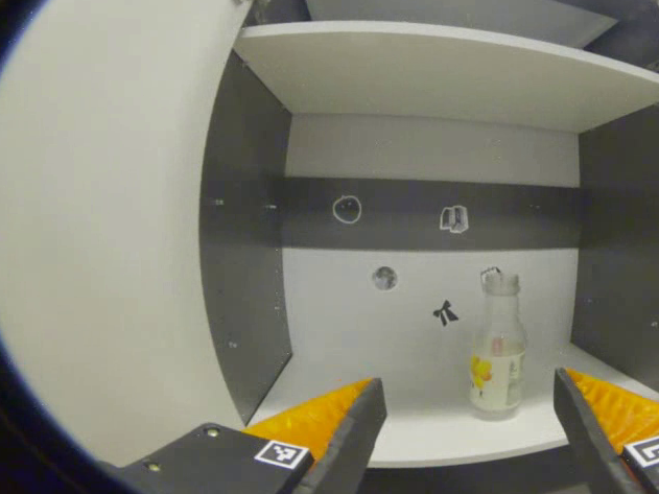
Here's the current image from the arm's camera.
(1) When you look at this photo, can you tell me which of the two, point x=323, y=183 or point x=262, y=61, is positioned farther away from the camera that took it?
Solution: Point x=323, y=183
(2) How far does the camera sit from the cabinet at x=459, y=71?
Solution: Roughly 30.6 centimetres
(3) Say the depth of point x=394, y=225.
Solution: Roughly 50.8 centimetres
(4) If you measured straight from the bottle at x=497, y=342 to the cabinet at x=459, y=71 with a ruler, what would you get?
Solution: Roughly 34.7 centimetres
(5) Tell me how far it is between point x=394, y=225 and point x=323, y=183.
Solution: Roughly 13.5 centimetres
